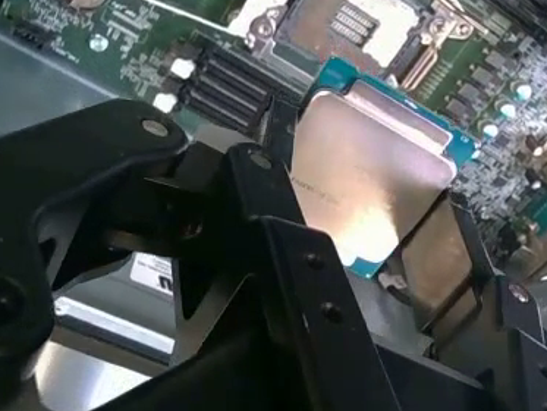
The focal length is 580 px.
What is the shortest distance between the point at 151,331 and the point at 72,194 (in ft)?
0.37

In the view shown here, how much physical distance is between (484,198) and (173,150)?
0.867ft

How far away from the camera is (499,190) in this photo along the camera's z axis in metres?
0.32

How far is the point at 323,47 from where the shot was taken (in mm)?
282

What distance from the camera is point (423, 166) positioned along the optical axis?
0.459 feet

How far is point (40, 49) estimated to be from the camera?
0.959 feet

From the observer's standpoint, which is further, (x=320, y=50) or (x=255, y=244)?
(x=320, y=50)

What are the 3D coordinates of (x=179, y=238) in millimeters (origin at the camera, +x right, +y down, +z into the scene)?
(-16, 6, 106)

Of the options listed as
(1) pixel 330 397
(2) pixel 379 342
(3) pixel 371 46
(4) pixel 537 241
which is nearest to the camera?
(1) pixel 330 397

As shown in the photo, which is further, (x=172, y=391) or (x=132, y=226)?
(x=132, y=226)

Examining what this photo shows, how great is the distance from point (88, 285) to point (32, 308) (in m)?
0.14

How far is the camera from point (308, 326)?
73 millimetres

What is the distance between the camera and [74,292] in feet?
0.62

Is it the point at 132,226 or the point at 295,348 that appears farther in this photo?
the point at 132,226

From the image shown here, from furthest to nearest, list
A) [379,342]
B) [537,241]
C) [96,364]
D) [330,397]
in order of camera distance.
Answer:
[537,241] → [96,364] → [379,342] → [330,397]

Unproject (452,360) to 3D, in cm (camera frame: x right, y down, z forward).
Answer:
(3.5, 3.0, 11.0)

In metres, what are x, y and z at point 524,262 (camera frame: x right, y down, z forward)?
(0.145, 0.033, 0.322)

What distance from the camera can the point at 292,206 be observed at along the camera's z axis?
0.333ft

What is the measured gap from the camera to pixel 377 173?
0.14m

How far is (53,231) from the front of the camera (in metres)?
0.09

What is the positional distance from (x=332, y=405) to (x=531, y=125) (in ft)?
0.91

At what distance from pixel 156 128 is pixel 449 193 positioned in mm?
77

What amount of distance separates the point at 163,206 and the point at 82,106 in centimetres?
19.9
